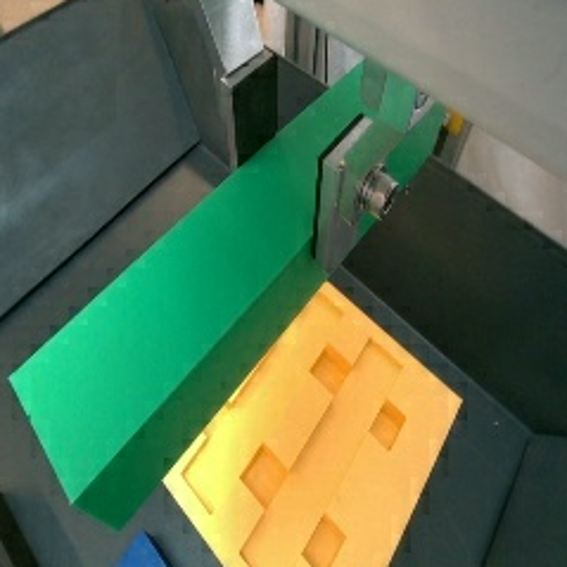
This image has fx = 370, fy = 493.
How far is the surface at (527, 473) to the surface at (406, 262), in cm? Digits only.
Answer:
20.0
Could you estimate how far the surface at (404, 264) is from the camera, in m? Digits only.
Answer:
0.428
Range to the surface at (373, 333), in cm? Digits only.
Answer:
39.7
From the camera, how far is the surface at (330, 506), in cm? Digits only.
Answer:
32.2
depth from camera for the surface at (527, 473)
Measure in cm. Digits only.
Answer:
37.9
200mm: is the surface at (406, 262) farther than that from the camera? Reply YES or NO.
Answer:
YES.
